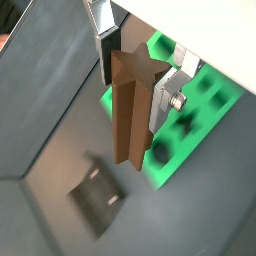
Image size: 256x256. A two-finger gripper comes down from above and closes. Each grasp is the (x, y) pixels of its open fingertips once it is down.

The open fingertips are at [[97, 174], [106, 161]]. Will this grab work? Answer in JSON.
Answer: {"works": true}

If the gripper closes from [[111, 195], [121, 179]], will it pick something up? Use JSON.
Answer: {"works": true}

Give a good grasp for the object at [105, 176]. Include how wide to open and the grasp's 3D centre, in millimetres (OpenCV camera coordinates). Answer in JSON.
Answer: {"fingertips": [[103, 183], [111, 170]], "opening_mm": 34, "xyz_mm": [-44, 94, 400]}

